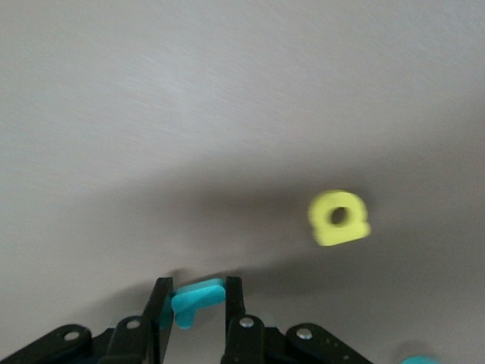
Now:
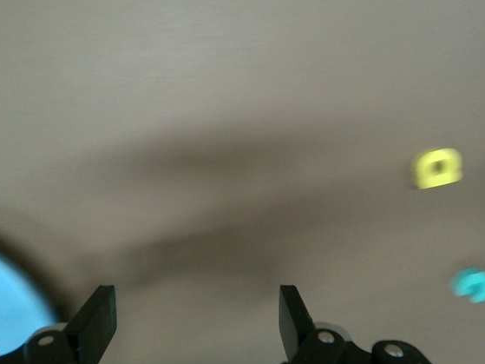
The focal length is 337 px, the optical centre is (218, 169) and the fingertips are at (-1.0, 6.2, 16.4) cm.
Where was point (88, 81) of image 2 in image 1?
out of view
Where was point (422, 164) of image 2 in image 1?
[319, 209]
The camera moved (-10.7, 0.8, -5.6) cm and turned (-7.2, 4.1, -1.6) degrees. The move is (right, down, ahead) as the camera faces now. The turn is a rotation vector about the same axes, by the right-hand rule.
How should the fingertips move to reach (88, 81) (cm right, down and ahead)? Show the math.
Same point in image 1: out of view, so can't triangulate
Depth ~ 20.3 cm
Right of the camera = (x - centre x) * depth / focal length = (88 - 218) * 20.3 / 337 = -7.8 cm
Down from the camera = (y - centre y) * depth / focal length = (81 - 169) * 20.3 / 337 = -5.3 cm
Offset = (right, down, depth) - fingertips = (-7.8, -5.3, 20.3) - (-1.0, 6.2, 16.4) = (-6.8, -11.5, 3.9) cm
Between the fingers? no
